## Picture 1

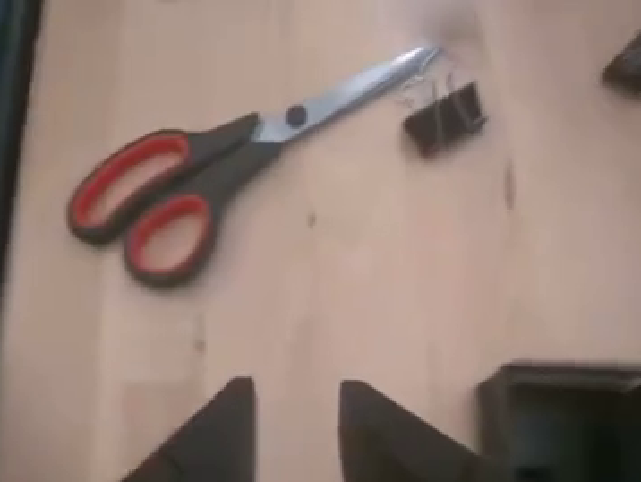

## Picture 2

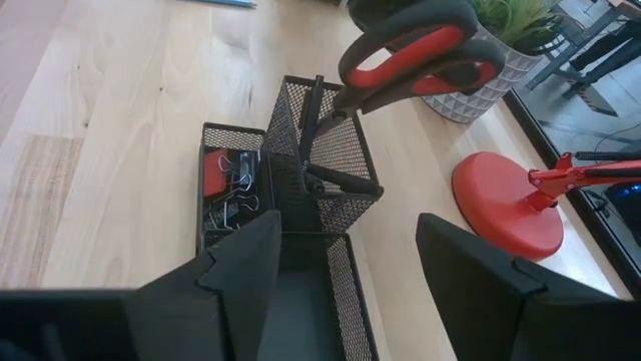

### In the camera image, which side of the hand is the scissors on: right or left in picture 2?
Right

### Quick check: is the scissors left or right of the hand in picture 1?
Left

